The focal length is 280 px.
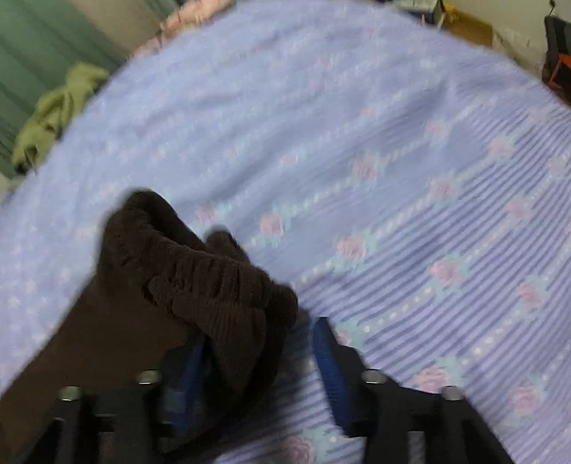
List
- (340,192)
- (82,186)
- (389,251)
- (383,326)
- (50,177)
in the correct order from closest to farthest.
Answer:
1. (383,326)
2. (389,251)
3. (340,192)
4. (82,186)
5. (50,177)

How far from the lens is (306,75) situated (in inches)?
12.18

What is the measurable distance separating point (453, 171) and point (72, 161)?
65.1 centimetres

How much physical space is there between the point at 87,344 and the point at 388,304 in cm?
24.5

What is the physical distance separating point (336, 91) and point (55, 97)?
43.82 inches

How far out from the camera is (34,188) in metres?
0.54

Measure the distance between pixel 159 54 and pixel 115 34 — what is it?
1118mm

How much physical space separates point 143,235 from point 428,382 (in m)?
0.17

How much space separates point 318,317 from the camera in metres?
0.17

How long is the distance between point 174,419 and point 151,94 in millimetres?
560

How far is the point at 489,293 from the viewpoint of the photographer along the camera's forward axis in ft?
0.45

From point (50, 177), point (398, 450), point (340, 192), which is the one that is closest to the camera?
point (398, 450)

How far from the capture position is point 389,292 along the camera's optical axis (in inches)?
6.31

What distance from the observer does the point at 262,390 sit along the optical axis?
14.0 cm

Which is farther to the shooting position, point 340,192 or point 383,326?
point 340,192

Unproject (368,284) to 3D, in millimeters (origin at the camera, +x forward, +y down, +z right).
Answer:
(167, 33, 53)

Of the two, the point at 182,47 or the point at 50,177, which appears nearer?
the point at 50,177

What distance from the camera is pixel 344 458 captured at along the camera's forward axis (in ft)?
0.38

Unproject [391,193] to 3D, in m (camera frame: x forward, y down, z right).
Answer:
(0.194, -0.029, 0.079)

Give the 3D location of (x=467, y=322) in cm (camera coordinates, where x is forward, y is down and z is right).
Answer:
(13.4, 5.2, 11.2)

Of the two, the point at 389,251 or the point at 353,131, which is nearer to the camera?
the point at 389,251

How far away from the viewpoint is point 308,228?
200mm

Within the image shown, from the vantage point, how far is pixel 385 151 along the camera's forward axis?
0.701 feet
